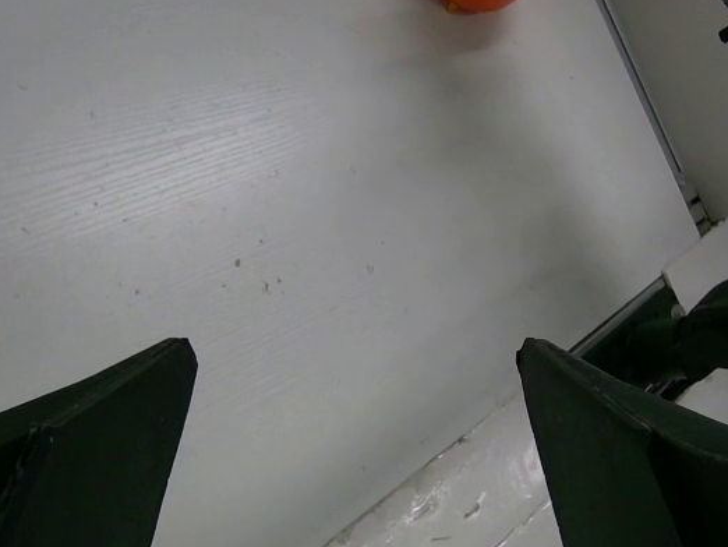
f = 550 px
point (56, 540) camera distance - 3.4 inches
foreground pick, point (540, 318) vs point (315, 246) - point (315, 246)
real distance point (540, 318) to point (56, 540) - 19.4 inches
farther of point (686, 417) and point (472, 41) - point (472, 41)
